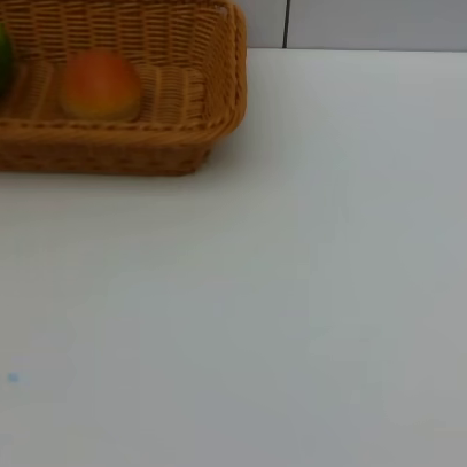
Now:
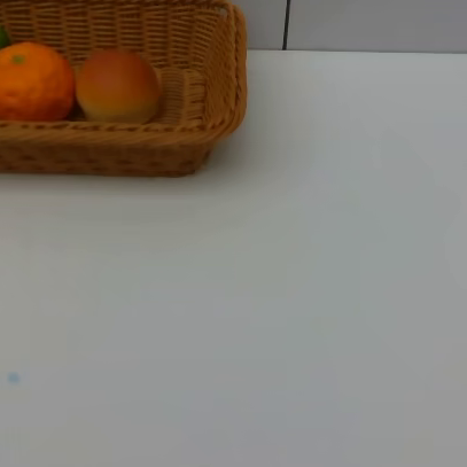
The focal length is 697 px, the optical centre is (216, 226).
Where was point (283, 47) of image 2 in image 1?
[284, 45]
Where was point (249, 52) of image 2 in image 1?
[249, 50]
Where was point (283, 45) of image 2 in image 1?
[284, 43]
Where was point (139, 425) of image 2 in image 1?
[138, 424]
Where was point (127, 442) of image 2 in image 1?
[127, 442]
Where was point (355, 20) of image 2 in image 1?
[355, 18]
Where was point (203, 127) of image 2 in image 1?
[203, 126]
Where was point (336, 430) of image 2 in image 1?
[336, 430]
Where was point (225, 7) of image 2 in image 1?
[225, 6]
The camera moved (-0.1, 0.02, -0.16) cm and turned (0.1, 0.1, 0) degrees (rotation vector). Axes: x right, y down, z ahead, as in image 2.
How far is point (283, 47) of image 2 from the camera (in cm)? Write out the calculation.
Same point in image 1: (284, 45)
Lens distortion: small
Corrected for the turn = (284, 45) rotated by (-0.1, -0.1, 0) degrees = (283, 46)
Shift in y = 46 − 47 = -1 px, too small to triangulate
Estimated depth ≈ 70.0 cm
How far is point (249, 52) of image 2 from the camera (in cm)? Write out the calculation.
Same point in image 1: (249, 50)
Lens distortion: small
Corrected for the turn = (249, 50) rotated by (-0.1, -0.1, 0) degrees = (248, 51)
Shift in x = 248 − 249 = -1 px, too small to triangulate
Estimated depth ≈ 69.5 cm
